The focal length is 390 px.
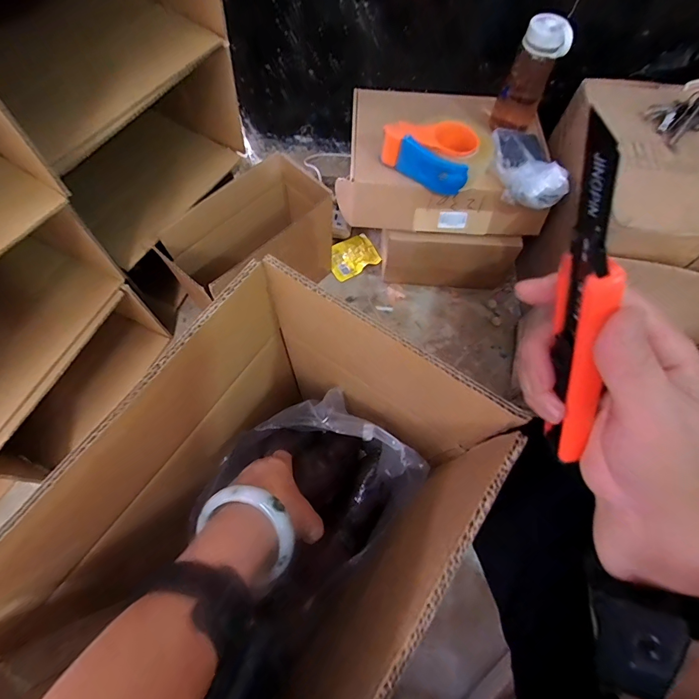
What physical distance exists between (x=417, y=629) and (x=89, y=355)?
0.794m

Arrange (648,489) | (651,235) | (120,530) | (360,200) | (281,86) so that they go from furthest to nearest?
(281,86)
(360,200)
(651,235)
(120,530)
(648,489)

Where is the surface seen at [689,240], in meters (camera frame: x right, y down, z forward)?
(0.493, -0.158, 0.565)

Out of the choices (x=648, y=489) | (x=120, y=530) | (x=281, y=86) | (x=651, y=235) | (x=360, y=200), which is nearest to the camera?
(x=648, y=489)

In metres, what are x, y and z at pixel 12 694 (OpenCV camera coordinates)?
(-0.214, 0.218, 0.246)

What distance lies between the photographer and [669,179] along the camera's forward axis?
0.589m

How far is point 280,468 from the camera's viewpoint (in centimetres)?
32.7

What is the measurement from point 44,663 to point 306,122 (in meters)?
0.939

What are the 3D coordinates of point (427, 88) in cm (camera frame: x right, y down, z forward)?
(15.6, -52.5, 78.2)

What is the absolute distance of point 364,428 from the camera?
351 mm

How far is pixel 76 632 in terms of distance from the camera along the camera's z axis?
31.7 centimetres

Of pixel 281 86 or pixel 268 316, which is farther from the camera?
pixel 281 86

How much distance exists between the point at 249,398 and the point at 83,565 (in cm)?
17.1

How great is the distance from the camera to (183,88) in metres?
0.614

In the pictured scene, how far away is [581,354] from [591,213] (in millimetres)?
618

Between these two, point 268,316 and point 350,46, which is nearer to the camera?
point 268,316

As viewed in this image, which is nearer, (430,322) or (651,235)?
(651,235)

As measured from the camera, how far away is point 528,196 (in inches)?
25.13

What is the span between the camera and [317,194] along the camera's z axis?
0.677 meters

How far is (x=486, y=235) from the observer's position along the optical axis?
72.5 cm

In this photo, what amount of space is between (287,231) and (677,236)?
0.581m

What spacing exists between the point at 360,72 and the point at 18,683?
94.0 centimetres

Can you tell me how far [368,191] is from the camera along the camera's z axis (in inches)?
26.74
